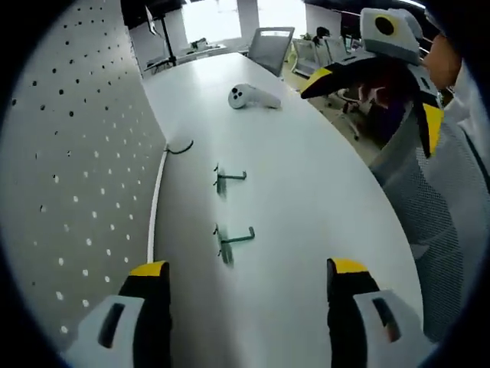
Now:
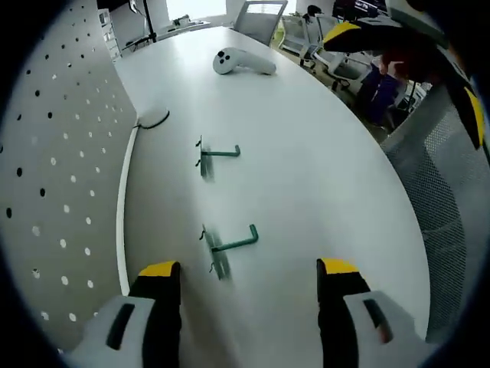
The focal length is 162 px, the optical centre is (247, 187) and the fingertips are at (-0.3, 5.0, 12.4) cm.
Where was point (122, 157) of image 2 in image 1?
[154, 175]
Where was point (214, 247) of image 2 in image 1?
[223, 239]
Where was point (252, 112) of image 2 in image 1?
[258, 144]
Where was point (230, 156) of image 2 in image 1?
[240, 179]
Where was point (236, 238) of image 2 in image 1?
[238, 235]
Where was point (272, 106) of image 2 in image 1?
[274, 139]
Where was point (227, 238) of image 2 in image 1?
[232, 234]
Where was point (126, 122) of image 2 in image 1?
[156, 145]
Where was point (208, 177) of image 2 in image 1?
[222, 194]
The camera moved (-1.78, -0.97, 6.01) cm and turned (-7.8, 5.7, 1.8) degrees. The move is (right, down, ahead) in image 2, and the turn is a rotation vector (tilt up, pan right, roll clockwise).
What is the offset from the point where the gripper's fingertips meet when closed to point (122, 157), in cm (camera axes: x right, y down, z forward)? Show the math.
Match in image 1: (154, 175)
Lens distortion: too large to triangulate
Depth by eye ≈ 15.4 cm
Right of the camera ≈ -15.5 cm
Down from the camera ≈ -3.7 cm
From the fingertips = (right, down, depth) - fingertips = (-15.5, -3.7, 15.4) - (-0.3, 5.0, 12.4) = (-15.2, -8.7, 3.0) cm
Is that point where the fingertips would close? no
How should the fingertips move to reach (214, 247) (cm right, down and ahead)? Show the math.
Match in image 1: (223, 239)
Lens distortion: small
Without the rotation = (223, 239) rotated by (7.8, -5.7, -1.8) degrees = (209, 217)
Disparity in y = 217 - 247 = -30 px
Pixels from centre = 217 - 187 = 30 px
Depth = (focal length · move down - pixels from centre · move ahead) / disparity = (162 · (-0.97) - 30 · 6.01) / (-30) = (-157.14 - 180.3) / (-30) = -337.44 / (-30) = 11.2 cm
Right of the camera ≈ -2.4 cm
Down from the camera ≈ 4.4 cm
From the fingertips = (right, down, depth) - fingertips = (-2.4, 4.4, 11.2) - (-0.3, 5.0, 12.4) = (-2.1, -0.6, -1.2) cm
Is that point where the fingertips would close? maybe
